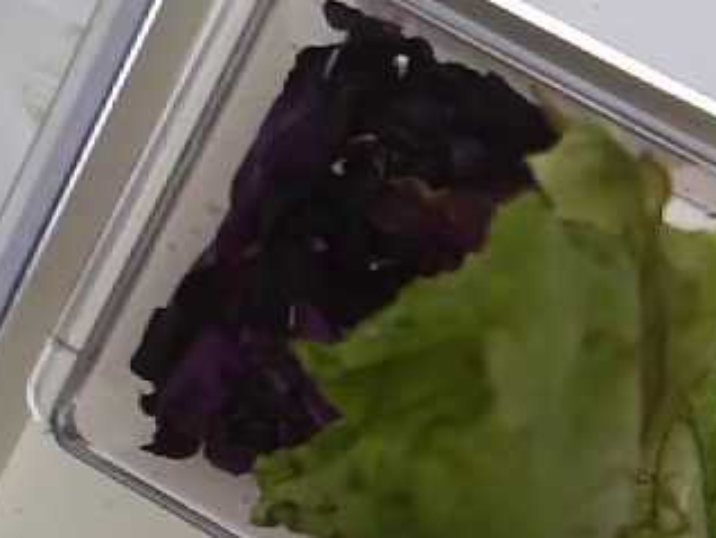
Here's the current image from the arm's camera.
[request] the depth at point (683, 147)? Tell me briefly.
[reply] Approximately 27.2 centimetres.
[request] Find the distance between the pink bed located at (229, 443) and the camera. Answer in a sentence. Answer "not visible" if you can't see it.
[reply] not visible
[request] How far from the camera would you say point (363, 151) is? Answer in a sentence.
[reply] The camera is 27.7 centimetres from point (363, 151).
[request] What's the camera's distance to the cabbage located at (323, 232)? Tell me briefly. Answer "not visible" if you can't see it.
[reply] Roughly 28.0 centimetres.
